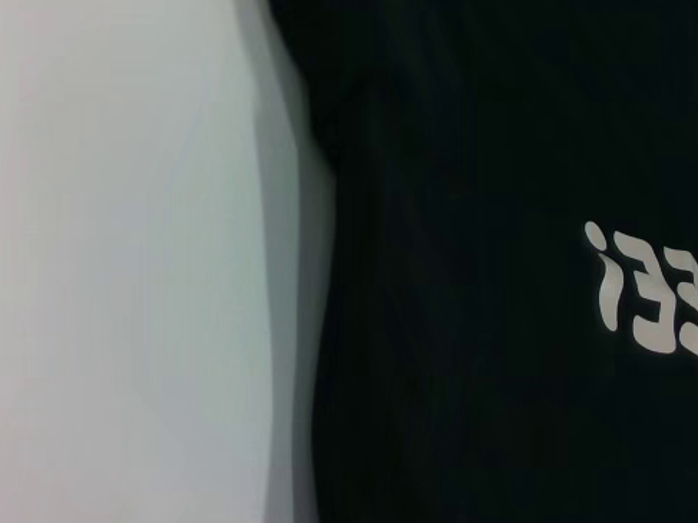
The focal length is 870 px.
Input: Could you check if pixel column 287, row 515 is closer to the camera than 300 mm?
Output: yes
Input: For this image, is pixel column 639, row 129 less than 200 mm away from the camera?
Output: no
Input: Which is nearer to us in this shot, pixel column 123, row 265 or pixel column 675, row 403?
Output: pixel column 123, row 265
